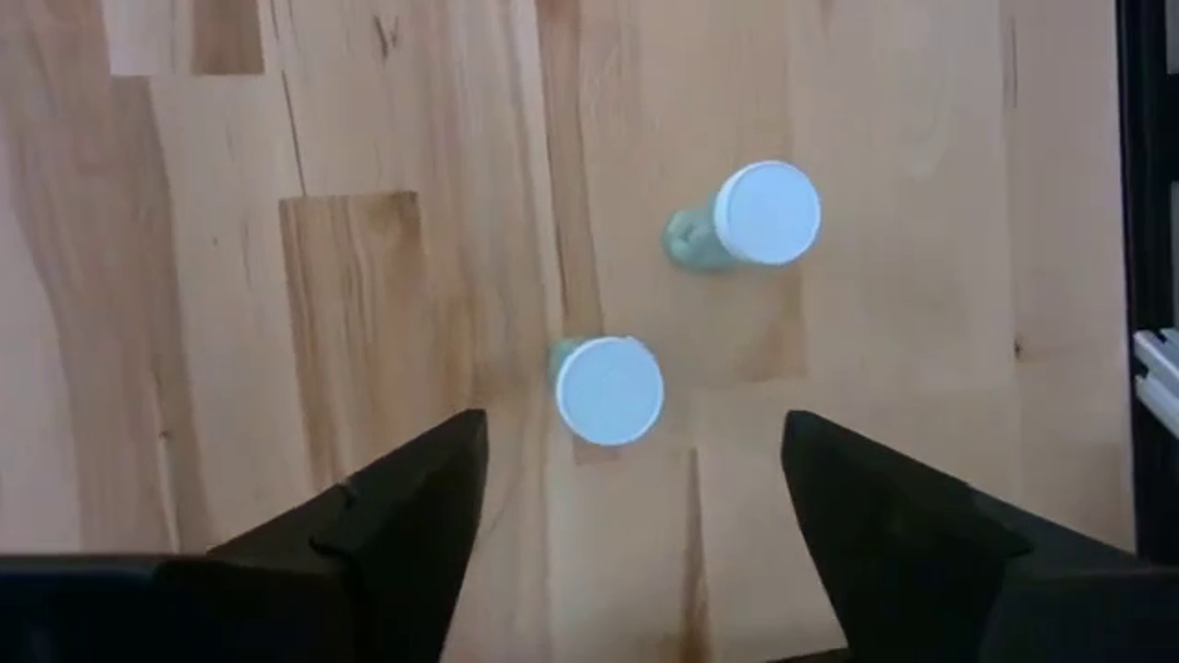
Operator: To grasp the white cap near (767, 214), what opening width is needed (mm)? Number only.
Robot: 29
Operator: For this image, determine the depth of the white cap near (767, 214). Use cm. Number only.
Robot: 15.3
